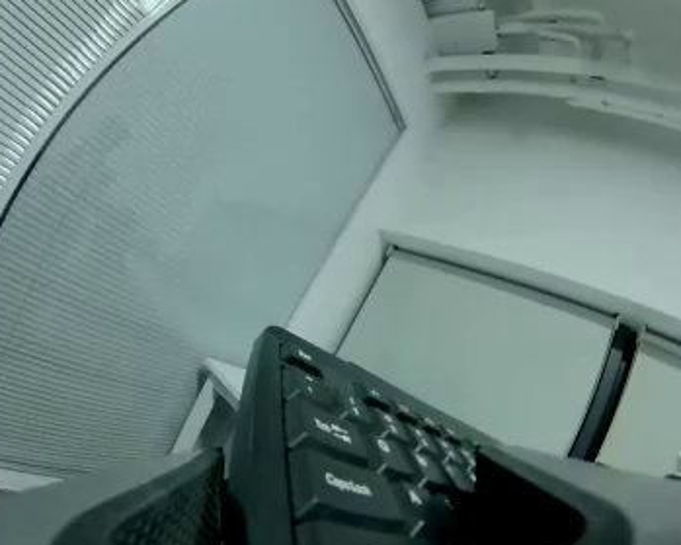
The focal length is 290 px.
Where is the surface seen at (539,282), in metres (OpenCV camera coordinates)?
(0.979, 0.030, 1.286)

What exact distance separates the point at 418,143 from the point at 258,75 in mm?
1178

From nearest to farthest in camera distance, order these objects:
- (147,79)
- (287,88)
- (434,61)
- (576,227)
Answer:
(147,79)
(287,88)
(576,227)
(434,61)

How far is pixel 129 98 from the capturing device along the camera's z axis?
2.411ft

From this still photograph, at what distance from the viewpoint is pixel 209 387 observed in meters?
1.07

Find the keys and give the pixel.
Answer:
(354, 508)

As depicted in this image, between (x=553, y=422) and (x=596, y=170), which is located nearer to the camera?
(x=553, y=422)

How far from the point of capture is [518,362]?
1203mm

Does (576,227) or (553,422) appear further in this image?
(576,227)

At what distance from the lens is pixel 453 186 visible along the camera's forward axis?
1709mm

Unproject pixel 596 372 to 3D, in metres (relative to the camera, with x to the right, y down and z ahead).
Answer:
(1.142, 0.417, 1.010)

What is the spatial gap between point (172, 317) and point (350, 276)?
0.97 metres

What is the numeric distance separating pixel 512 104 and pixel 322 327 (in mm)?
2062

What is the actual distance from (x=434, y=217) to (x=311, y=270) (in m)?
0.77

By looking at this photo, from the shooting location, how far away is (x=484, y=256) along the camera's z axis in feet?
4.63

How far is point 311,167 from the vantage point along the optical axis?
51.87 inches

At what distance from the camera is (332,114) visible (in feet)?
4.33

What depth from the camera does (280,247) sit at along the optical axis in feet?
4.28
